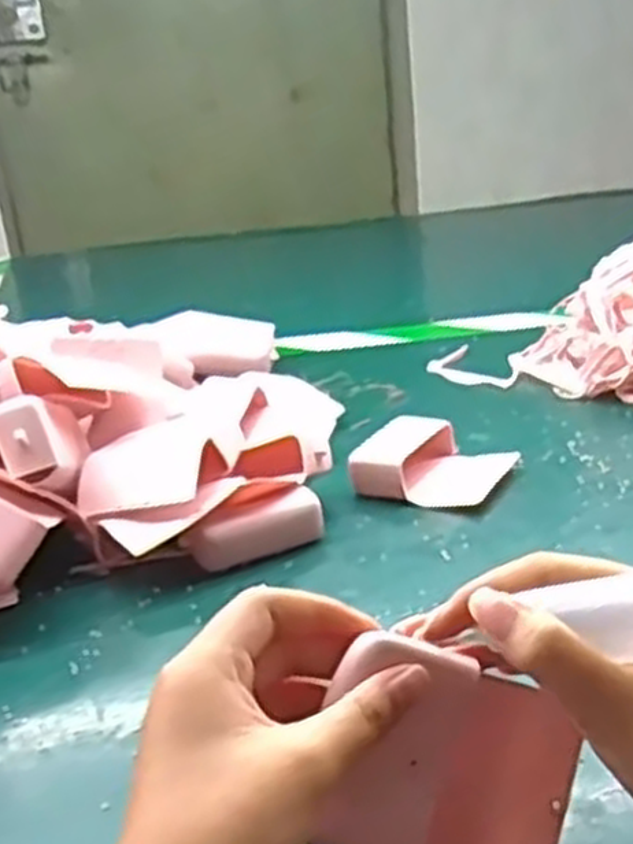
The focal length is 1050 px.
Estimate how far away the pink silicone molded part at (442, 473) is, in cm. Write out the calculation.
Edge pixels: (354, 449), (505, 477)
True span ~ 9.5 cm
Span in the image = sqrt((505 - 354)**2 + (477 - 449)**2) = 154 px
Depth = focal length * true span / span in the image = 1050 * 9.5 / 154 = 64.8 cm
